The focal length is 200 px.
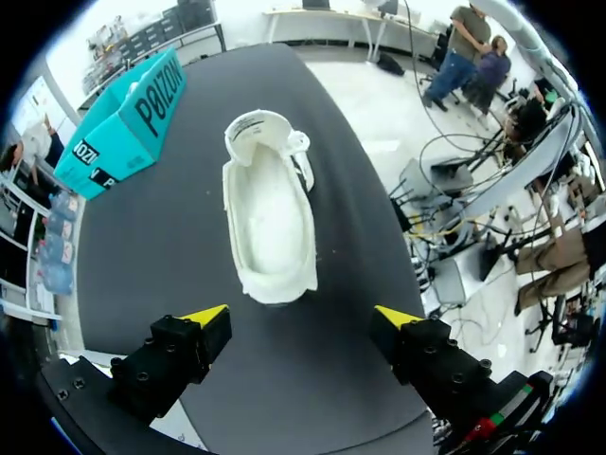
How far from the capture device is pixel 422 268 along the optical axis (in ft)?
2.818

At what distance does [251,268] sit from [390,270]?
193 mm

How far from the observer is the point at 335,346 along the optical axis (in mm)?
225

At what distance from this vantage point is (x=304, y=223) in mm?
189

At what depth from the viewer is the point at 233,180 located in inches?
6.87

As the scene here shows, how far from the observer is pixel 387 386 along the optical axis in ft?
0.661

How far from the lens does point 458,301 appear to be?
2.252 feet

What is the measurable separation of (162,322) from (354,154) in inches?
13.73

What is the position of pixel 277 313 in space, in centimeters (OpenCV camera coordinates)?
(-3.1, 10.3, 23.9)

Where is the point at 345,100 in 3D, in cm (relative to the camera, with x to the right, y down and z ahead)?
(40.4, -124.3, 156.9)

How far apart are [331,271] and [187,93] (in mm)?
614

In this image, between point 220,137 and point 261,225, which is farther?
point 220,137

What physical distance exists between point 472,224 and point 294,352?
40.94 inches

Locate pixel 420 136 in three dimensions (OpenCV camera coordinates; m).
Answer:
(1.098, -0.893, 1.463)

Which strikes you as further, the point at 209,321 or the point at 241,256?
the point at 241,256

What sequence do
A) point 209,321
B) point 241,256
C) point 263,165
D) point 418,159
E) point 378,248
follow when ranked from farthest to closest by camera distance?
point 418,159 > point 378,248 > point 263,165 > point 241,256 > point 209,321

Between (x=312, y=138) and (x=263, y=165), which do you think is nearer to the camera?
(x=263, y=165)

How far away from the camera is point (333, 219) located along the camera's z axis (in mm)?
282

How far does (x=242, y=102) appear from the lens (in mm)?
377

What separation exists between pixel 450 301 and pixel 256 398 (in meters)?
0.973

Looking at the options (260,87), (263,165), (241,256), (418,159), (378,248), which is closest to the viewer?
(241,256)

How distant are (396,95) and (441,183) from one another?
1.610 meters

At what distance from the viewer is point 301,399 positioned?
19.8cm
